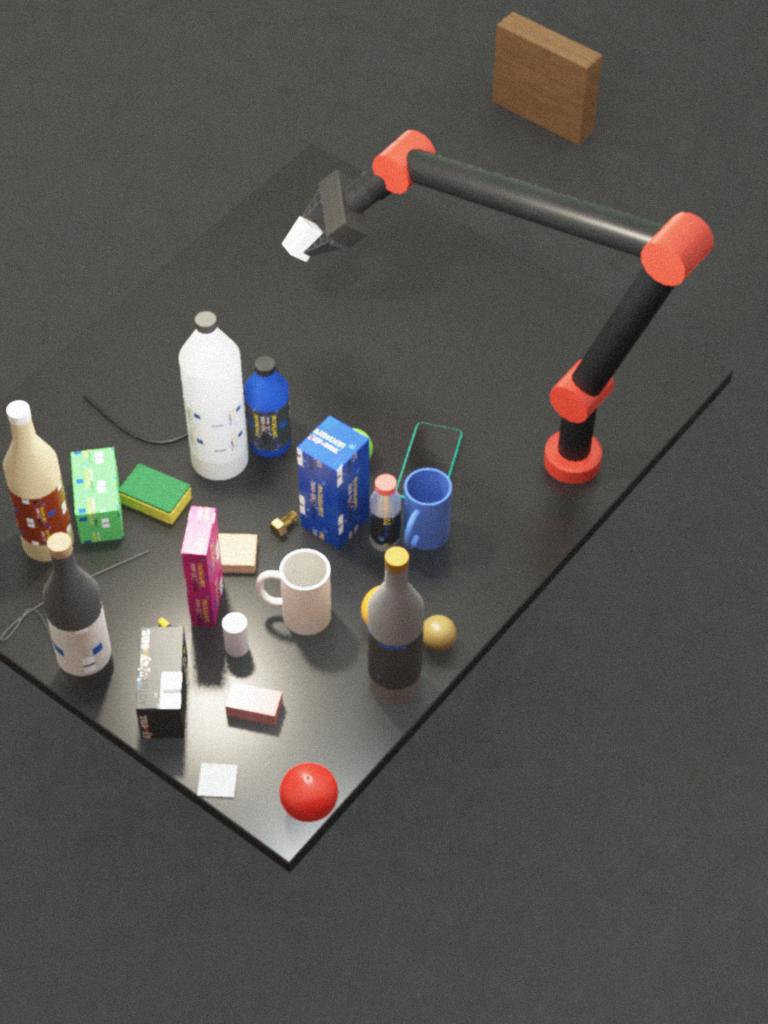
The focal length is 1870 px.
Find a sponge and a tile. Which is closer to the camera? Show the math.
Sponge: pixel (155, 493), depth ≈ 280.6 cm
Tile: pixel (217, 780), depth ≈ 254.1 cm
Depths: 254.1 < 280.6
Closer: tile
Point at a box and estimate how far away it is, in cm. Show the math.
Location: (334, 481)
Edge pixels: (299, 482), (369, 482)
Span in the image = 369 − 299 = 70 px
Real span ≈ 10.4 cm
Distance = focal length × real span ÷ span in the image = 1870 × 10.4 ÷ 70 = 277.8 cm
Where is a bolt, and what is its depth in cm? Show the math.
Location: (283, 524)
Edge pixels: (272, 532), (296, 514)
Span in the image = √((296 − 272)² + (532 − 514)²) = 30 px
Real span ≈ 4.7 cm
Distance = focal length × real span ÷ span in the image = 1870 × 4.7 ÷ 30 = 293.0 cm
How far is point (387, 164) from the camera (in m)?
2.78
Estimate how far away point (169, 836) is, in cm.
333.3
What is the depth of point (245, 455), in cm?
286.3
